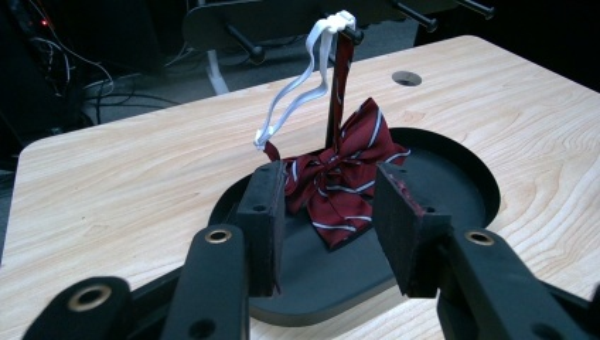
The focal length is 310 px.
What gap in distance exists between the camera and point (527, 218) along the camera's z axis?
0.319 meters

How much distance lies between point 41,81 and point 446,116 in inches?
55.39

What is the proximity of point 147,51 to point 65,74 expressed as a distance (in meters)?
0.410

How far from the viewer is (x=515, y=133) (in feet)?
1.369

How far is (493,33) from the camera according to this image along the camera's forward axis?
127.7 centimetres

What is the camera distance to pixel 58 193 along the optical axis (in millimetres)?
331

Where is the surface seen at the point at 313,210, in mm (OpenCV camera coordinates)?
(13, 40, 309)

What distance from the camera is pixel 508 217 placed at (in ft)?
1.051

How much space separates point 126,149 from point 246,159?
15.2cm

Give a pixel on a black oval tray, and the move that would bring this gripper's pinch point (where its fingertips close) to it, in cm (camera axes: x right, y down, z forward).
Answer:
[453,170], offset (17.2, -0.7, 24.9)

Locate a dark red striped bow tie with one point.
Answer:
(343, 176)

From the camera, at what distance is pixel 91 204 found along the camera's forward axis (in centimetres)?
32.1

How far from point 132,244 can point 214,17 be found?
0.225 m

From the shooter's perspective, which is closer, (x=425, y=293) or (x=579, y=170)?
(x=425, y=293)

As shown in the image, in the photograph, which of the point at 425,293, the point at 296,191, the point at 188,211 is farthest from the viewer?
the point at 188,211

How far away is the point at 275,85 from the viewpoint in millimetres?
491

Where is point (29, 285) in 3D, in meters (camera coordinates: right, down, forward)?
(-0.232, 0.098, 0.261)

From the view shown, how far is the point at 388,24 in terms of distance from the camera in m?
2.344

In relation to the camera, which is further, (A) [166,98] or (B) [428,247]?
(A) [166,98]
